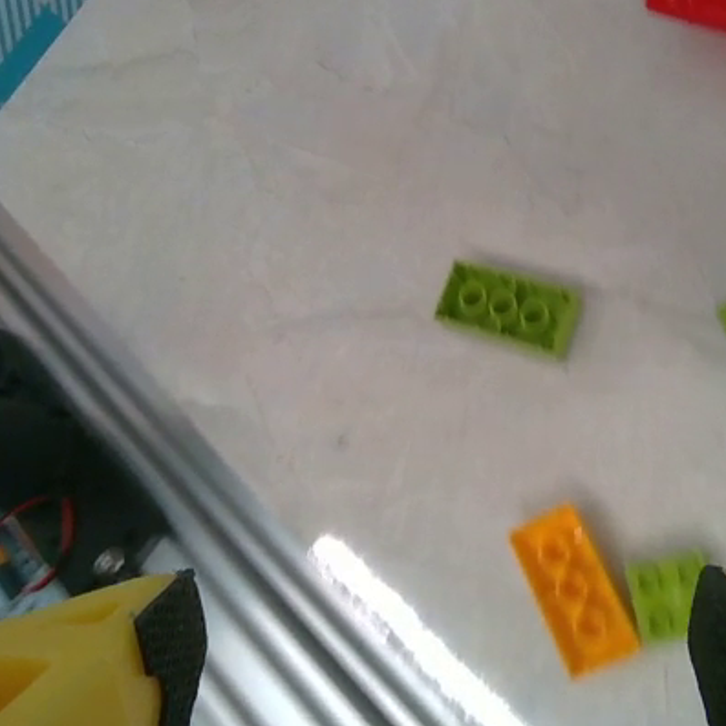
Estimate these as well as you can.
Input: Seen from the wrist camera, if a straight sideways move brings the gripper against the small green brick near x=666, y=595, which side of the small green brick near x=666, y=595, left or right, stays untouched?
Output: Right.
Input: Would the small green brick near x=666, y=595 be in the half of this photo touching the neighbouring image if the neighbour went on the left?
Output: No.
